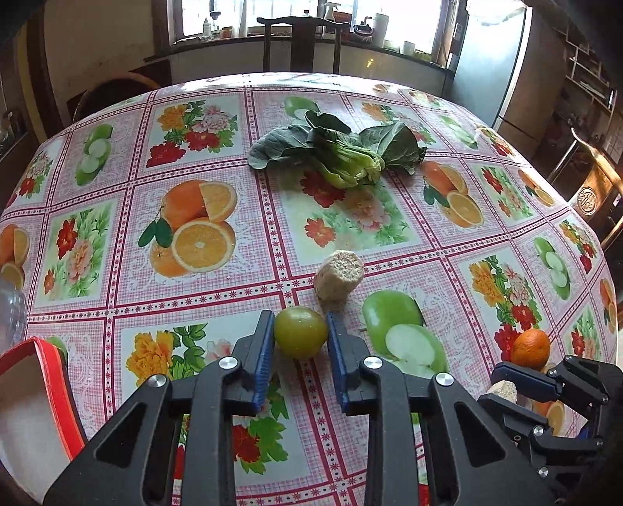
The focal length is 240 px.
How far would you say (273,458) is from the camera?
0.087 m

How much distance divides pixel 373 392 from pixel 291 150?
0.182 meters

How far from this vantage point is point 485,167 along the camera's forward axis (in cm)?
24.3

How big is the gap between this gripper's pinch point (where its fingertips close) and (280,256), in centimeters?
4.4

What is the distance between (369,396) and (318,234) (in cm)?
11.8

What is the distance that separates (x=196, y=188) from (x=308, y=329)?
0.145 meters

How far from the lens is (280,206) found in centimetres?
17.9

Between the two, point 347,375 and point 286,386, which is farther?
point 286,386

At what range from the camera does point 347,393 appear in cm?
6.9

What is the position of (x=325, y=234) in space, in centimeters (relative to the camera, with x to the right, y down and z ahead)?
(1.8, -1.5, 16.8)

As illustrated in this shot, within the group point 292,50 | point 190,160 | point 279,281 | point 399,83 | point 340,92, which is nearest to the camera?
point 279,281

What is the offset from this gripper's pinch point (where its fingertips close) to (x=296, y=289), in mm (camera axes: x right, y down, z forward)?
(-2, -14, 13)

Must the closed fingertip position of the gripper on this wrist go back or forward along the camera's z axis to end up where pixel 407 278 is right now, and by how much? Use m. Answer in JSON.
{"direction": "forward", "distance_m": 0.022}

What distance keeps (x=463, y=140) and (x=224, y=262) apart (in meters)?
0.363

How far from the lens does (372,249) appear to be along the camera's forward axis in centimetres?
16.4

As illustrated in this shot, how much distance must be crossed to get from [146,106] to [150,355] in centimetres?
27.2

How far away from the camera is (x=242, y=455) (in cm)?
8.7

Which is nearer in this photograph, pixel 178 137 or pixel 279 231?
pixel 279 231

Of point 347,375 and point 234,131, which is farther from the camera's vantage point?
point 234,131

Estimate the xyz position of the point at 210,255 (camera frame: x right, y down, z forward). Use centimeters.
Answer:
(-5.9, 0.0, 15.2)

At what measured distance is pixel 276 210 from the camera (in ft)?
0.579

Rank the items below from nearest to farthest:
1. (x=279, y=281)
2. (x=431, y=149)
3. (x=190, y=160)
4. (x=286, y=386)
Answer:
(x=286, y=386) < (x=279, y=281) < (x=190, y=160) < (x=431, y=149)

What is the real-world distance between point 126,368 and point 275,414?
9.2 cm

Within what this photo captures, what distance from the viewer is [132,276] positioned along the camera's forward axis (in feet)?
0.453

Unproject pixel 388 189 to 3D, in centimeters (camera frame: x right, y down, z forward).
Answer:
(8.0, -5.9, 19.9)

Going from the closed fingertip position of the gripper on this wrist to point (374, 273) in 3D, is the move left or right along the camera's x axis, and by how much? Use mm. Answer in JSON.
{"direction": "right", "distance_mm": 50}

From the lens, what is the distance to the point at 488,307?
142mm
